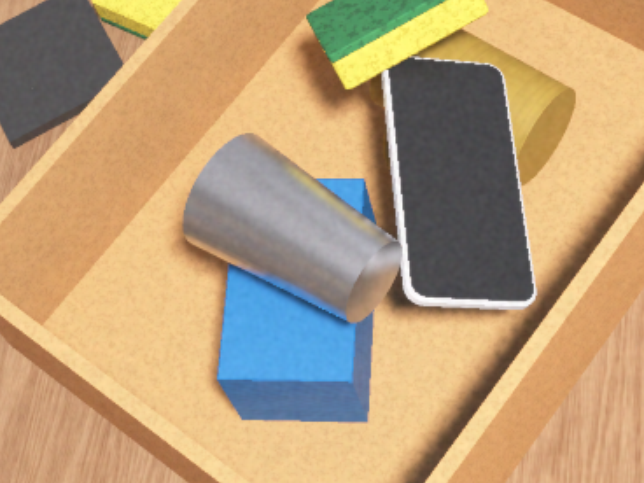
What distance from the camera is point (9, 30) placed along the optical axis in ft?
3.38

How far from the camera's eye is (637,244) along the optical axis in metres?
0.81

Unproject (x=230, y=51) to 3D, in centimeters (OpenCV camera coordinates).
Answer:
(-5.9, -12.2, 94.8)

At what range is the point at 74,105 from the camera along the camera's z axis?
997 millimetres

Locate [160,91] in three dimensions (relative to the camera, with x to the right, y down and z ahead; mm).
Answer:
(-99, -92, 904)

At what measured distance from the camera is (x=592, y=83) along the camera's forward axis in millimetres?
953

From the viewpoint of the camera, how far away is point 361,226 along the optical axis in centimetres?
78.3

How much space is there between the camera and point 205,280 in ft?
3.07

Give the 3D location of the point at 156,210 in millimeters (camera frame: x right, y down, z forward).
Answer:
(-107, -20, 961)

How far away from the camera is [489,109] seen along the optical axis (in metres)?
0.86

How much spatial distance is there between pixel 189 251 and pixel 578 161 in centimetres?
25.1

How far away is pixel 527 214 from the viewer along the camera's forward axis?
92.1cm

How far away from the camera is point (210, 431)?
0.89m
